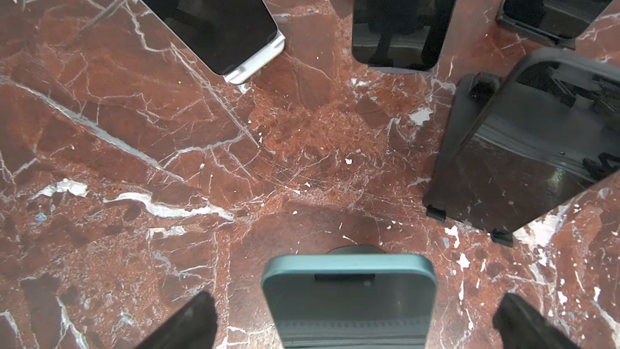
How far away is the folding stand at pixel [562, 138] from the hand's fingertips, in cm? 12.4 cm
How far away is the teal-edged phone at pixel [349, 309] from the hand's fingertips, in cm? 3.0 cm
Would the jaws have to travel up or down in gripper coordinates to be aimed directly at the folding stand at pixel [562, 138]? up
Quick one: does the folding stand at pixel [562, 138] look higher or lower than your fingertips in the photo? higher
